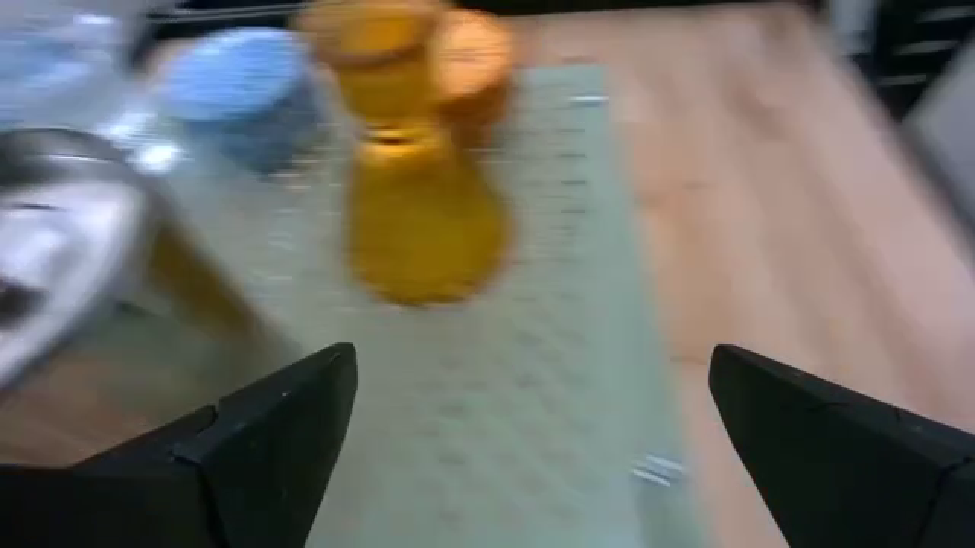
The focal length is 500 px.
[request] What is the lateral distance, with direction, from the gripper tips to the amber holder at <412, 198>? (in metres) Positive means right.
[reply] -0.036
[request] what's the forward distance to the amber holder at <412, 198> from the fingertips along the gripper's axis
(in metres)
[reply] 0.064
[request] For the amber holder at <412, 198>, give the up-or-down offset from the gripper's boresight in the wrist image. (in metres) Use signs: + is up.
[reply] 0.025
